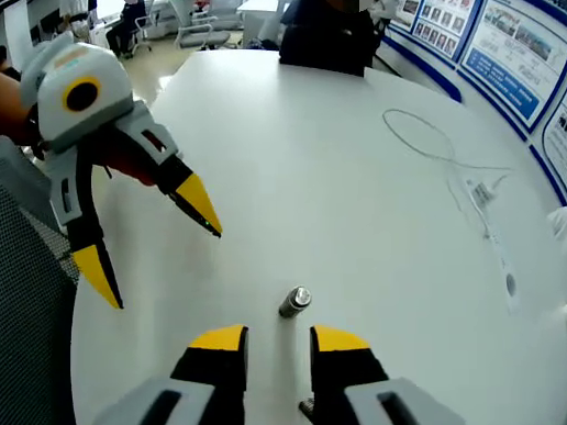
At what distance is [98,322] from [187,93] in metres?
0.392

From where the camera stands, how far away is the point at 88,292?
15.9cm

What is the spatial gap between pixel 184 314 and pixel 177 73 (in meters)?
0.505

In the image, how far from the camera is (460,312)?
0.654ft

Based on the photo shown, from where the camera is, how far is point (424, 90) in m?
0.602

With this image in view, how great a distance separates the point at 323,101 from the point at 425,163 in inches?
8.58

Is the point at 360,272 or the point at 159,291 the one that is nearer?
the point at 159,291

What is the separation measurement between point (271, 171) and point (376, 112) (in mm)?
289

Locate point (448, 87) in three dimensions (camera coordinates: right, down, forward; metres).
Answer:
(1.918, -1.465, 1.879)

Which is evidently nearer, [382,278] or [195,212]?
[195,212]

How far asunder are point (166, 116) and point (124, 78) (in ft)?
0.760

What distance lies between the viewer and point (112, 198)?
0.223 metres

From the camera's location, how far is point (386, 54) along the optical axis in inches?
115.01

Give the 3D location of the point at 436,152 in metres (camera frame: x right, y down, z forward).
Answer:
(0.303, -0.121, 0.375)

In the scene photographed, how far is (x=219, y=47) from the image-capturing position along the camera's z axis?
2376mm

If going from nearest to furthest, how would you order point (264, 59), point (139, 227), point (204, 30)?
point (139, 227), point (264, 59), point (204, 30)

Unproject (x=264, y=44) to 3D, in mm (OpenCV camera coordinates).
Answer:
(-96, -879, 975)

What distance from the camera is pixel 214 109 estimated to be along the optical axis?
340mm

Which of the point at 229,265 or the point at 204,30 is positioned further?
the point at 204,30

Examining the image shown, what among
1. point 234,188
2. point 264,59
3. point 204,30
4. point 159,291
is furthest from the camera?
point 204,30

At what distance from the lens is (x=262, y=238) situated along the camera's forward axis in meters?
0.224

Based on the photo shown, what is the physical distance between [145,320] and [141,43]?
14.213 ft

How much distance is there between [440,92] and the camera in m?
2.041
